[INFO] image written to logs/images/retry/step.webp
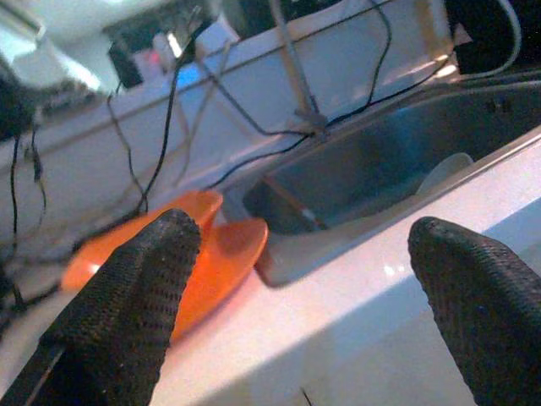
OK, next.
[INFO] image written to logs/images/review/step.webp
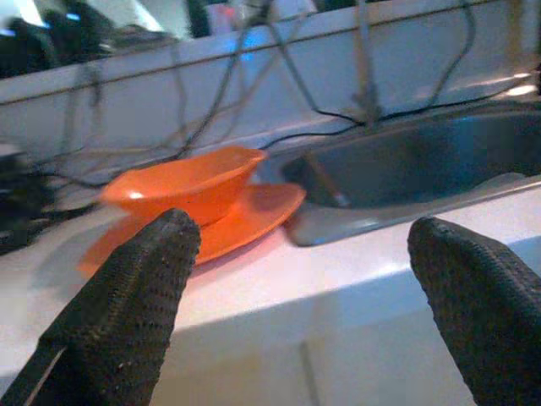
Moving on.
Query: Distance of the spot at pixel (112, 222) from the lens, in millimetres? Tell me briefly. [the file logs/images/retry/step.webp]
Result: Maybe 669mm.
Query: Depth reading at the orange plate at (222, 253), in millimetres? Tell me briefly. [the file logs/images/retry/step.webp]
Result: 402mm from the camera.
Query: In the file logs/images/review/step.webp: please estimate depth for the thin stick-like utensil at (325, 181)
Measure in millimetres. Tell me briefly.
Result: Somewhere near 657mm.
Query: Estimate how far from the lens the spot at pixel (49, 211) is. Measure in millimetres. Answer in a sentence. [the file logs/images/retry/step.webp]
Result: It's about 651mm away.
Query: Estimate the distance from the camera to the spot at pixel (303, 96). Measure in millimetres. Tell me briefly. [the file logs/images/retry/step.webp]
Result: Somewhere near 732mm.
